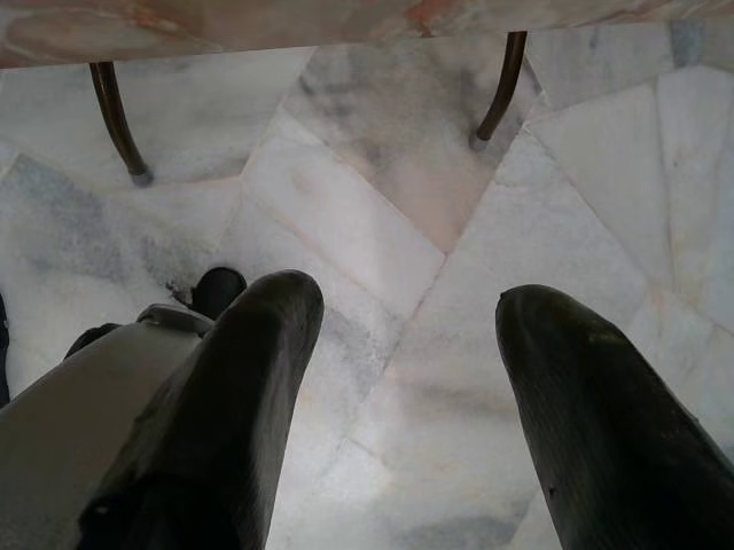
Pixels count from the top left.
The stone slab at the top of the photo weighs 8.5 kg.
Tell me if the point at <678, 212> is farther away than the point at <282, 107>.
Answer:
yes
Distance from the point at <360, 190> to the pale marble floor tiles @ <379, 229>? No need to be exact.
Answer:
60 mm
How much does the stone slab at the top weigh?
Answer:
The stone slab weighs 8.5 kg.
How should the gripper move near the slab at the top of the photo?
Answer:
Slowly, without bumping its edge
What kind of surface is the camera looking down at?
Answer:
A stone-tiled floor
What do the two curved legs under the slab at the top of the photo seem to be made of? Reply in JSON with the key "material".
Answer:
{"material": "metal"}
